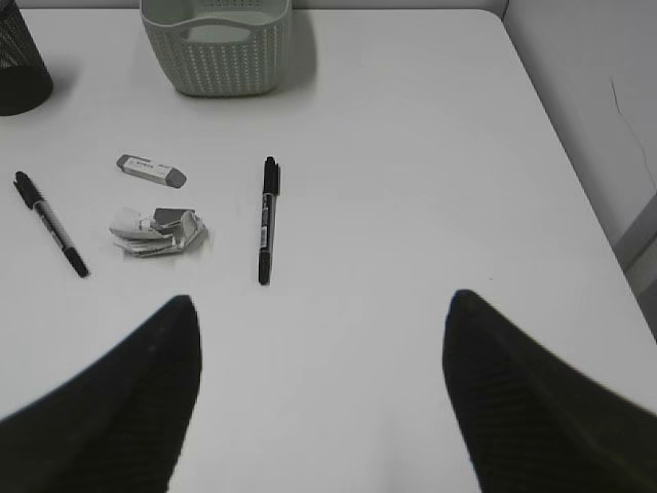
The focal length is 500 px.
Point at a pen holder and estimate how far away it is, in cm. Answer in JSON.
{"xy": [26, 82], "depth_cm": 51.4}
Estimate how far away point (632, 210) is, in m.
0.46
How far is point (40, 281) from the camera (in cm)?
39.9
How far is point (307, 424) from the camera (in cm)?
33.5
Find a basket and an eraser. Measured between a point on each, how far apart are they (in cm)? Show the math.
Basket: at (216, 46), depth: about 48.5 cm
Eraser: at (138, 166), depth: about 46.5 cm
Difference across the image: about 13.5 cm
Depth difference = 48.5 - 46.5 = 2.0 cm
Distance = sqrt(difference across the image^2 + depth difference^2) = sqrt(13.5^2 + 2.0^2) = 13.6 cm
